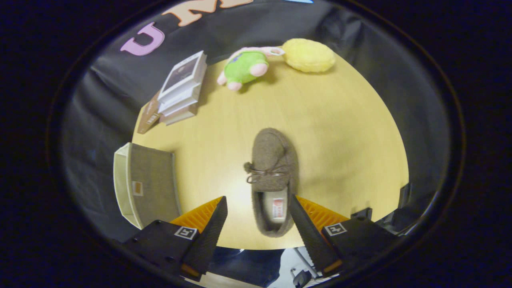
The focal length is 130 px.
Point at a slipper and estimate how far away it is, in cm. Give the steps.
Pixel: (273, 169)
Edges: (248, 182), (297, 182)
Apparent size = 297 - 248 = 49 px
Actual size ~ 8.6 cm
Distance from the camera = focal length * actual size / apparent size = 130 * 8.6 / 49 = 22.8 cm
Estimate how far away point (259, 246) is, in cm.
23.6
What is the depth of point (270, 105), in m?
0.339
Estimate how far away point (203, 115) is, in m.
0.395
